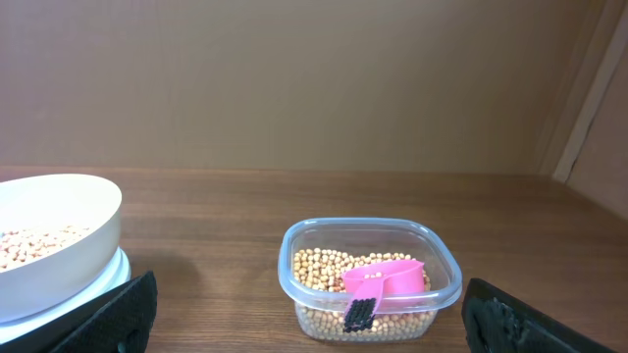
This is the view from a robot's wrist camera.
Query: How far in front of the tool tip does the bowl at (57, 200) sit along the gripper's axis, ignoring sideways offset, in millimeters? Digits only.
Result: 230
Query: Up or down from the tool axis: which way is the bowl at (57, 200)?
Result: down
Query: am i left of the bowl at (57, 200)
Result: No
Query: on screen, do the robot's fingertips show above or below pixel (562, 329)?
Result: Above
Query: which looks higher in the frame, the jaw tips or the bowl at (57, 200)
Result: The bowl at (57, 200)
